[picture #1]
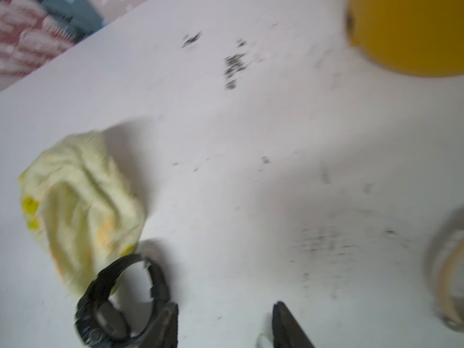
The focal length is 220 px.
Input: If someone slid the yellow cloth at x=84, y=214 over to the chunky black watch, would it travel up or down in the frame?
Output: down
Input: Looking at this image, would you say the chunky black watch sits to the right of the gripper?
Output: no
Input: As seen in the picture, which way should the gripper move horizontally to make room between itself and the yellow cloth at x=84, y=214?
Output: right
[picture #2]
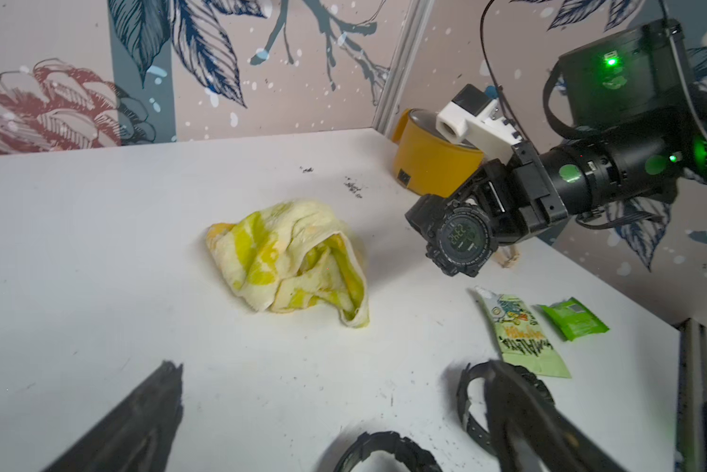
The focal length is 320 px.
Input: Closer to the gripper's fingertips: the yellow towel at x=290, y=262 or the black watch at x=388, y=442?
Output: the black watch
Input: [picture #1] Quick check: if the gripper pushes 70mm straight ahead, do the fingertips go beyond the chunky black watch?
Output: yes
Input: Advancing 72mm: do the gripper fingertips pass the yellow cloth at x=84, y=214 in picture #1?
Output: no
